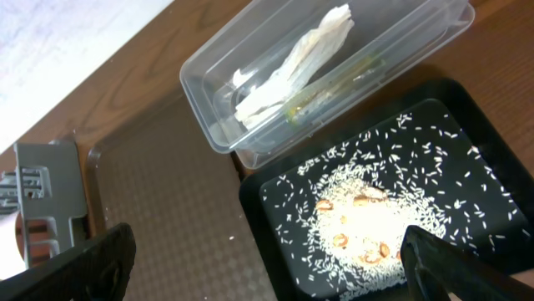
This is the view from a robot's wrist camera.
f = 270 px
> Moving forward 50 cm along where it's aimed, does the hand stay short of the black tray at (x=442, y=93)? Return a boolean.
false
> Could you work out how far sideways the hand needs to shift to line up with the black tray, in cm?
18.9 cm right
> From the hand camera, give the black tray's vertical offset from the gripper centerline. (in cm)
0.6 cm up
